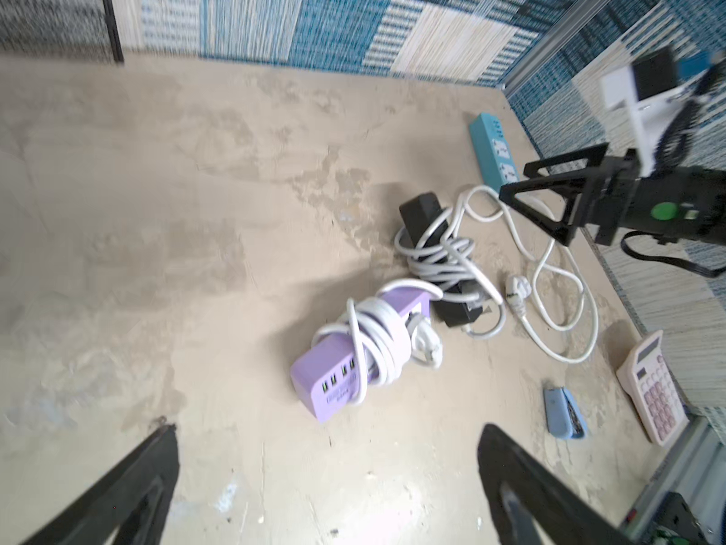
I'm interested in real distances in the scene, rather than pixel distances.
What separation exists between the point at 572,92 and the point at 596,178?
52.3cm

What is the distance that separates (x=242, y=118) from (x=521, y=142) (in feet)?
1.90

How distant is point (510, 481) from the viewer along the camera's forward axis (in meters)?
0.09

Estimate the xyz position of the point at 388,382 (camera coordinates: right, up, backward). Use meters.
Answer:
(0.021, -0.093, -0.284)

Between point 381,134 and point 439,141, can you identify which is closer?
point 381,134

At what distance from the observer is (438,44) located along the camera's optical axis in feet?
1.85

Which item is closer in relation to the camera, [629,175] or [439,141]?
[629,175]

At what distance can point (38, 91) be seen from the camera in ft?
0.86

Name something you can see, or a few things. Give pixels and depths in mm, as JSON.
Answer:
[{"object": "pink calculator", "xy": [654, 392], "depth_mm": 544}, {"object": "purple power strip", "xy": [324, 386], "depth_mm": 254}]

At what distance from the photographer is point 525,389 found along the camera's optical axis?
0.44 metres

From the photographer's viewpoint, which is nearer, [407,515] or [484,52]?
[407,515]

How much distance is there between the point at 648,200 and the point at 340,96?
0.38 meters

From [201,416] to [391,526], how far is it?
203 millimetres

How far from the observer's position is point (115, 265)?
25.1 cm

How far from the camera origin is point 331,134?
42.6 cm

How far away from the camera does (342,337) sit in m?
0.28

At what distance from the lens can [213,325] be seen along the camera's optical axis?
0.902 ft

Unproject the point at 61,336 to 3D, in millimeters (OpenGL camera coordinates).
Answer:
(-240, -48, -218)
